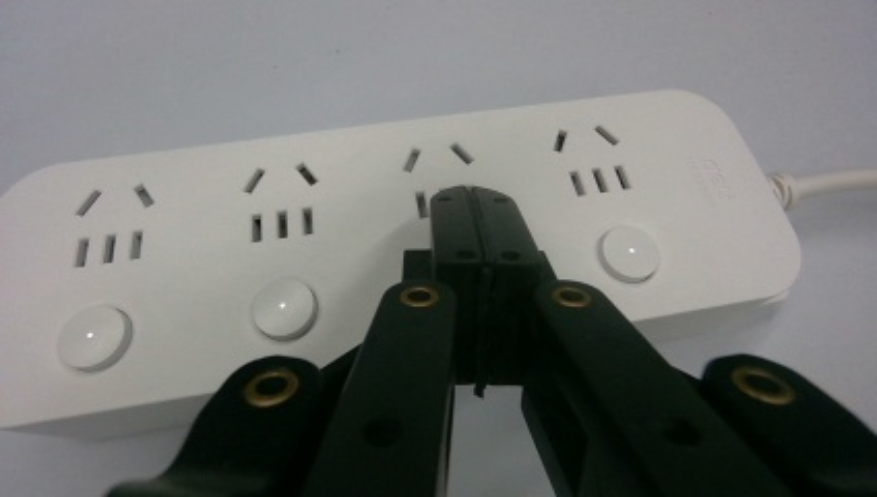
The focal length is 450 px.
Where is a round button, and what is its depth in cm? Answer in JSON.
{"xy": [96, 334], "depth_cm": 9.9}
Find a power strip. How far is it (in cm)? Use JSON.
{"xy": [199, 259], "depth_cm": 10.9}
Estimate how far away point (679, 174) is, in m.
0.123
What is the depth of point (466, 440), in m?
0.123
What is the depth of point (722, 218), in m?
0.118
